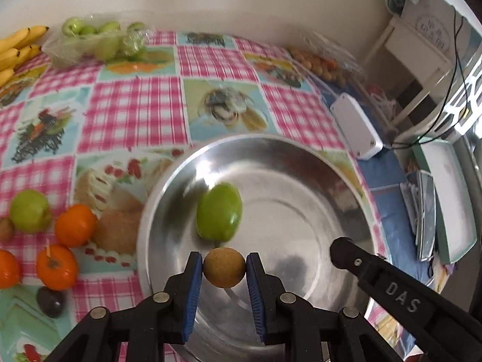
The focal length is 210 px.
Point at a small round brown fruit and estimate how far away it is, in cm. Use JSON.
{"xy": [224, 267], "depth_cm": 11.1}
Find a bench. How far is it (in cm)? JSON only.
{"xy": [136, 105], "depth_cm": 21.8}
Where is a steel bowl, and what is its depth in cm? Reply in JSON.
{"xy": [327, 180], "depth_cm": 21.5}
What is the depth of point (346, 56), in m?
0.31
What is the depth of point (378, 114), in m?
0.41
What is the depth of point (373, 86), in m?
0.42
